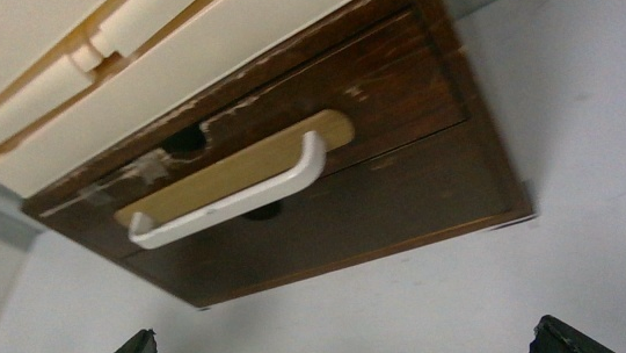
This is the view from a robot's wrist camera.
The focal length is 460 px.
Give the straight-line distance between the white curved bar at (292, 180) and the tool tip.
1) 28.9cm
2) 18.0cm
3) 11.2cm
2
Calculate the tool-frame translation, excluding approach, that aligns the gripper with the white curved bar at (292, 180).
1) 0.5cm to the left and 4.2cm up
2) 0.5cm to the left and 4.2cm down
2
